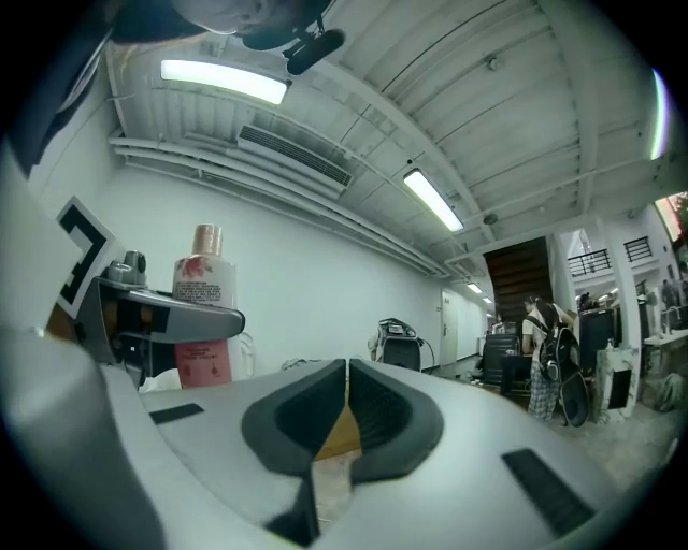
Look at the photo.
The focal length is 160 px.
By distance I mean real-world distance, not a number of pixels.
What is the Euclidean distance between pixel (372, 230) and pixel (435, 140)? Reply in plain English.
approx 1.41 metres
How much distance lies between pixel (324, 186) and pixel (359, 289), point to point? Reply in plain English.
1.57 metres or so.
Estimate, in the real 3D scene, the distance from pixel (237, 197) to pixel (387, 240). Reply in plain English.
The distance is about 2.29 metres.
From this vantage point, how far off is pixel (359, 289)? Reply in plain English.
2.56 metres, roughly.
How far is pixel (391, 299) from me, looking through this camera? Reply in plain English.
2.92 metres from the camera.
